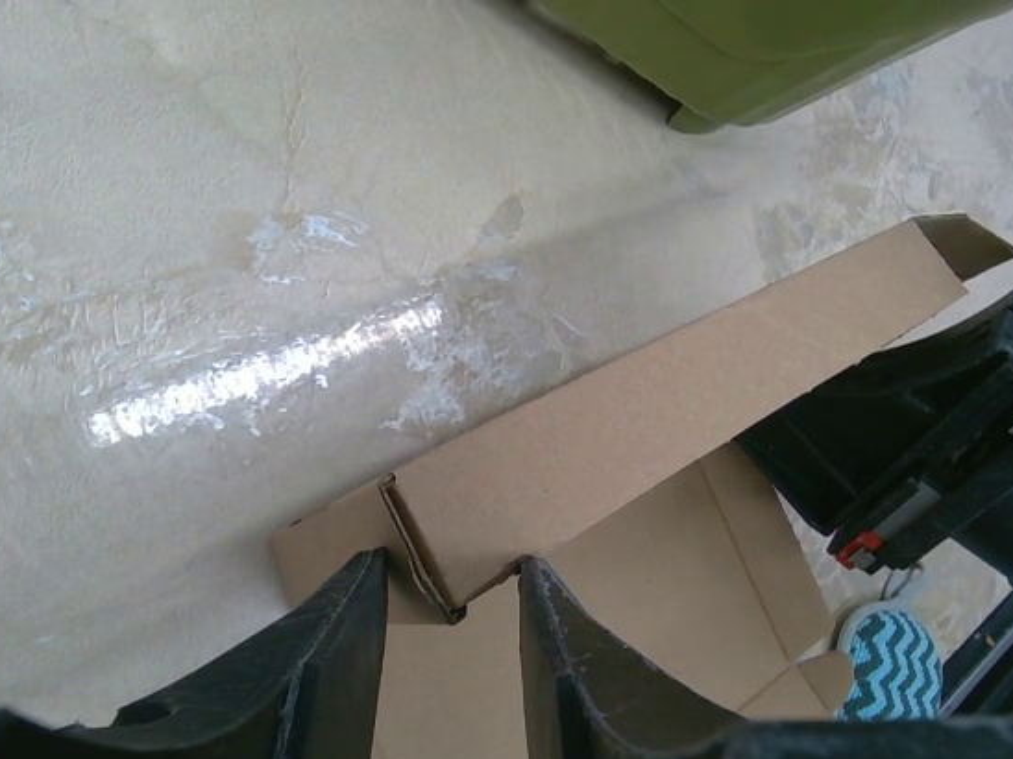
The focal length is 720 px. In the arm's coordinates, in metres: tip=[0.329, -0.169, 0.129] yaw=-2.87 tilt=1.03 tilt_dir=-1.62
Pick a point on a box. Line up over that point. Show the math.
Box: pixel (612, 479)
Where the gripper would land: (450, 567)
Gap right in the picture: about 0.033 m
Gap up in the picture: about 0.018 m
Picture right, in the arm's axes = (cos(yaw), sin(yaw)) = (cos(-2.87), sin(-2.87)) = (-0.963, -0.268)
Picture up, in the arm's axes = (-sin(yaw), cos(yaw)) = (0.268, -0.963)
Move = gap right * picture right + gap up * picture up = 0.033 * (-0.963, -0.268) + 0.018 * (0.268, -0.963) = (-0.027, -0.026) m
Goal = tip + move = (0.329, -0.169) + (-0.027, -0.026) = (0.302, -0.195) m
Distance to move = sqrt((-0.027)^2 + (-0.026)^2) = 0.037 m
Already lined up (within 0.02 m)? 0.037 >= 0.02, so no
